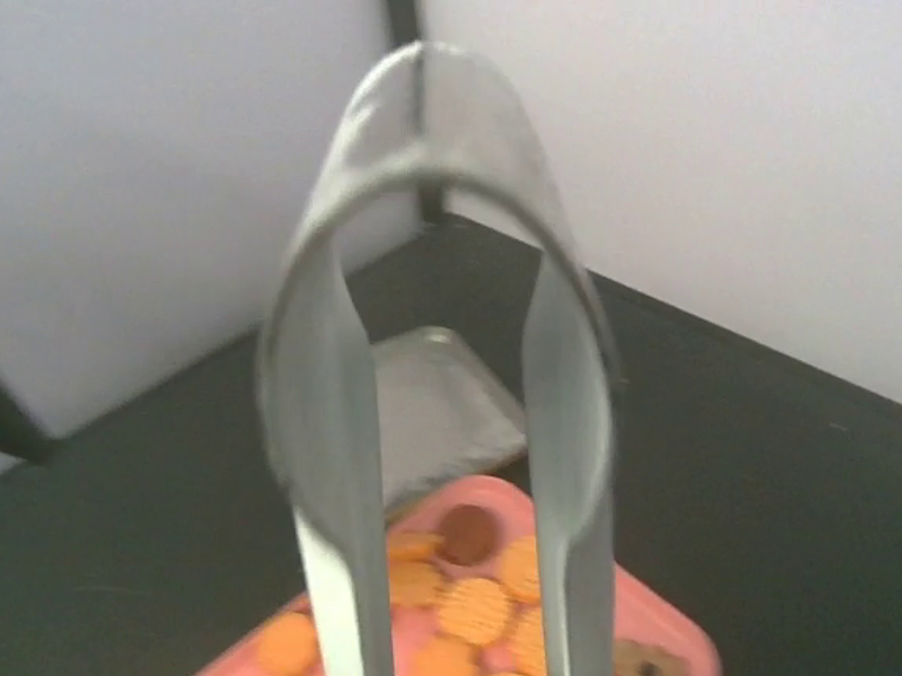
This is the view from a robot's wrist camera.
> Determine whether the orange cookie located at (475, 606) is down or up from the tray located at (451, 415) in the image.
down
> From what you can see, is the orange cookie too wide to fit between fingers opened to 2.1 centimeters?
yes
